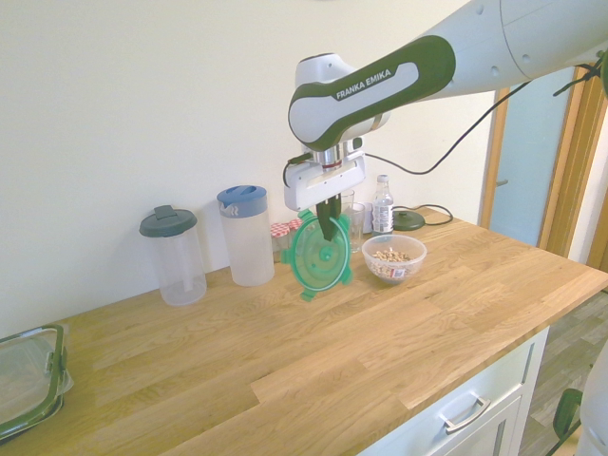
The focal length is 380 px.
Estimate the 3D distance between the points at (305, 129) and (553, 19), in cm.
30.8
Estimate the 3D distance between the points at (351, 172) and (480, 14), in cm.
39.7
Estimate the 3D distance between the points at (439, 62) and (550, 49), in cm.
10.3
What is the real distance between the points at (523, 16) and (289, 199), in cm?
43.8
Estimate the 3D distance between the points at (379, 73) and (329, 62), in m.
0.189
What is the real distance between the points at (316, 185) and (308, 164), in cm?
4.4
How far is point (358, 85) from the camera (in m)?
0.479
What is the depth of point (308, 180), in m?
0.697
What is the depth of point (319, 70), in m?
0.623
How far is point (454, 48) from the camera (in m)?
0.413
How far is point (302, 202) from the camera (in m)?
0.699
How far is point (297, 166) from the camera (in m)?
0.686
